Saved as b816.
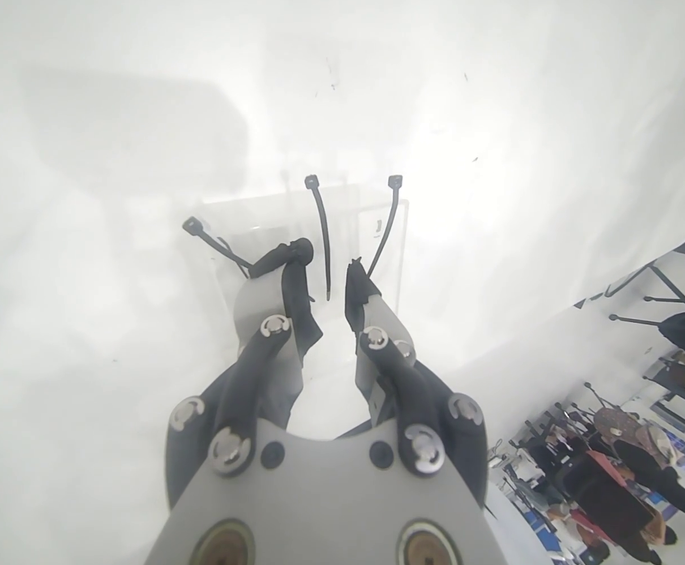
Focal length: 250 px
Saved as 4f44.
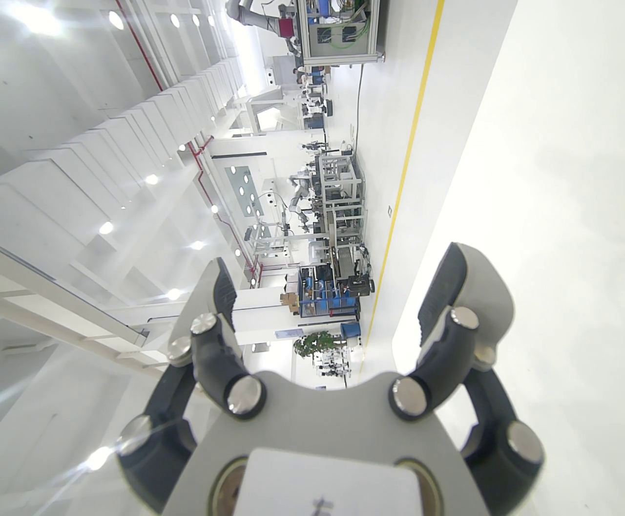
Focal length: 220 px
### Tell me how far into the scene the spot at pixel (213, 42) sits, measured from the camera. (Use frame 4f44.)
about 4797 mm

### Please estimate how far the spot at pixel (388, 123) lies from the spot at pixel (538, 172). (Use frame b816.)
about 140 mm

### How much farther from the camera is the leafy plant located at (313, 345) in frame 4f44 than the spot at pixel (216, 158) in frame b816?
5835 mm

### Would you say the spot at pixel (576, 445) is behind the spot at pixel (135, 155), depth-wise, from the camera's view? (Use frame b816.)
yep

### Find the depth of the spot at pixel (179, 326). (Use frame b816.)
about 139 mm

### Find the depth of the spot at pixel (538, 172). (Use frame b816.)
about 196 mm

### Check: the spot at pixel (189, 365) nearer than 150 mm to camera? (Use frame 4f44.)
yep

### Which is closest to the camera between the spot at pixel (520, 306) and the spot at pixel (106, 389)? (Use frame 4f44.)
the spot at pixel (520, 306)

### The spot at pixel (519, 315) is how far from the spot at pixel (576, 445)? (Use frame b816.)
about 3978 mm

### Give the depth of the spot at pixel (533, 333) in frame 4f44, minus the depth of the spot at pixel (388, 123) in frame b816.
114 mm

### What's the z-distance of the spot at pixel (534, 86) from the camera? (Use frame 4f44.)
about 223 mm

